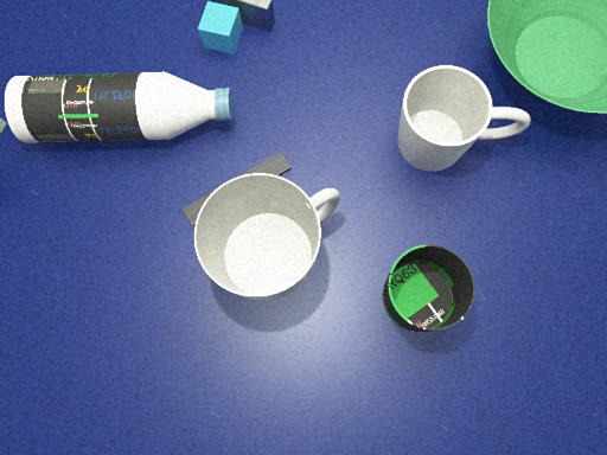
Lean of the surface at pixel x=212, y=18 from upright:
90°
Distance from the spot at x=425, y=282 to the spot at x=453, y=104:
0.168 m
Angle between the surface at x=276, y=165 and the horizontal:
0°
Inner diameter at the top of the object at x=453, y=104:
0.068 m
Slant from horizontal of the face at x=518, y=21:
50°
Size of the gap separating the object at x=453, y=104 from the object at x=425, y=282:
0.082 m
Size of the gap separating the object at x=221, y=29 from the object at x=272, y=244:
0.169 m
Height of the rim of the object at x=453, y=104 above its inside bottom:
0.070 m
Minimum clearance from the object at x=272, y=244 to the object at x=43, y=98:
0.084 m
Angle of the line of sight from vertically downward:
14°
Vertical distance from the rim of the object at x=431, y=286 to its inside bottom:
0.064 m
